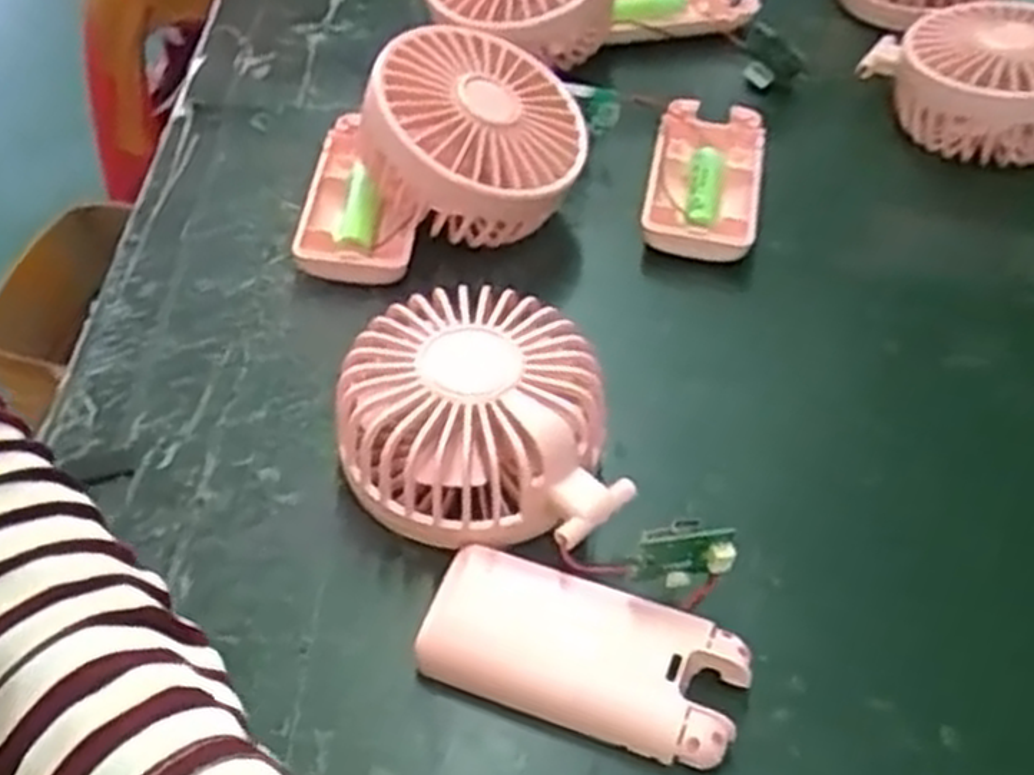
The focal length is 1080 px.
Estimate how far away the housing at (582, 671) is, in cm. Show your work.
Edge pixels: (422, 622), (737, 734)
True size ~ 10.0 cm
Size in pixels = sqrt((737 - 422)**2 + (734 - 622)**2) = 334 px
Distance = focal length * true size / size in pixels = 1080 * 10.0 / 334 = 32.3 cm
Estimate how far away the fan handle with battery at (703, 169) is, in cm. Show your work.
Edge pixels: (696, 99), (696, 261)
True size ~ 7.0 cm
Size in pixels = 261 - 99 = 162 px
Distance = focal length * true size / size in pixels = 1080 * 7.0 / 162 = 46.7 cm
